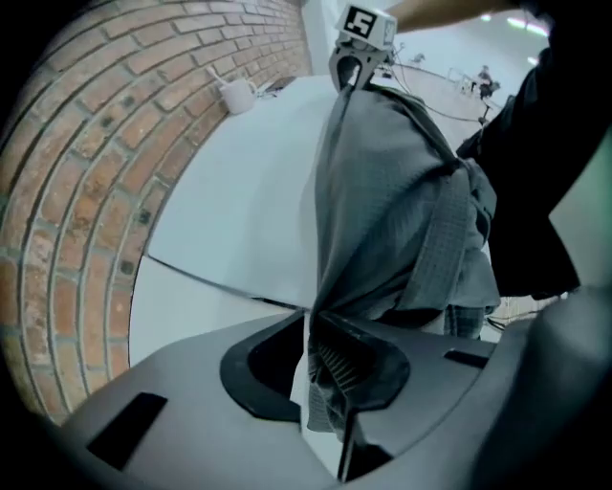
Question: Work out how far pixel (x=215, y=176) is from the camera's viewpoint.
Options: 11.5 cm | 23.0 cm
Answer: 23.0 cm

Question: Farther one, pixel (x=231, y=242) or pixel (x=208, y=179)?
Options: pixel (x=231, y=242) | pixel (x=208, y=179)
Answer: pixel (x=208, y=179)

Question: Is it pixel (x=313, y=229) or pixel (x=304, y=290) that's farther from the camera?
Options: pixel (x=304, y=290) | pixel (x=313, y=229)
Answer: pixel (x=313, y=229)

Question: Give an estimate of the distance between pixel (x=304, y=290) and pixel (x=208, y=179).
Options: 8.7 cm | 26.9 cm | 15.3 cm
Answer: 26.9 cm

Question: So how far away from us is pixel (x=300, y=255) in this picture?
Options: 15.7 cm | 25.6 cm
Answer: 15.7 cm

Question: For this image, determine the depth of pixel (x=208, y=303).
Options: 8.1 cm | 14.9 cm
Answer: 14.9 cm

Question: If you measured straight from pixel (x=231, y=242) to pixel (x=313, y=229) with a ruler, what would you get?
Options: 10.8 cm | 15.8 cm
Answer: 10.8 cm

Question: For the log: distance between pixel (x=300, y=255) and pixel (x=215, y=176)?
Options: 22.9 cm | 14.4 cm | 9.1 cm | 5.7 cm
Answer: 22.9 cm

